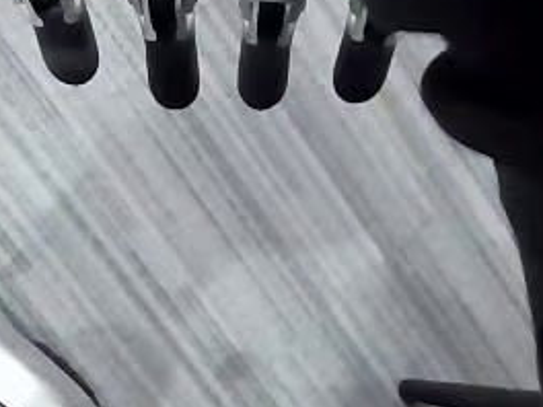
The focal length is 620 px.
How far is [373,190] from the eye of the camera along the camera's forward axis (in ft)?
2.330

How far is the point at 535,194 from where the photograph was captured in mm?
59

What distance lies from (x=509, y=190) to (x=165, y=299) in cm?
58.1

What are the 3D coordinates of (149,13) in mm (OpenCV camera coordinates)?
(-34, -54, 174)

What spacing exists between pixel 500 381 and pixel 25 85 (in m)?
0.633

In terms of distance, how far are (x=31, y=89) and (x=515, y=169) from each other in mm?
591

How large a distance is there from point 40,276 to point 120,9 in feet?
0.886

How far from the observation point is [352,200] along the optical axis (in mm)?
700

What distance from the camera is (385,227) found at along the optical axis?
2.341ft

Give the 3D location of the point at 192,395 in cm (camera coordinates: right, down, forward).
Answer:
(-7.8, 19.1, 62.7)

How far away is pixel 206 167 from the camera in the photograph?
64.2 cm

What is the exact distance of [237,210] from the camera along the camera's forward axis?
652 millimetres

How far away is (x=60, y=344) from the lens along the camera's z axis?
23.08 inches

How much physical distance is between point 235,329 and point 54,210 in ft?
0.706

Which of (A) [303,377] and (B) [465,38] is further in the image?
(A) [303,377]

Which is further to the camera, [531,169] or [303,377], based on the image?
[303,377]

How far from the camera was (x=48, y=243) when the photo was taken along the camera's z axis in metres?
0.586

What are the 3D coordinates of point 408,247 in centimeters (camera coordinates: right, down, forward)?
(16.2, 5.2, 72.2)

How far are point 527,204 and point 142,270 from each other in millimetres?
578

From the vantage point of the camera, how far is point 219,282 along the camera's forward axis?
0.642m

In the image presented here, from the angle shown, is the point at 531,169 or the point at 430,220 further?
the point at 430,220
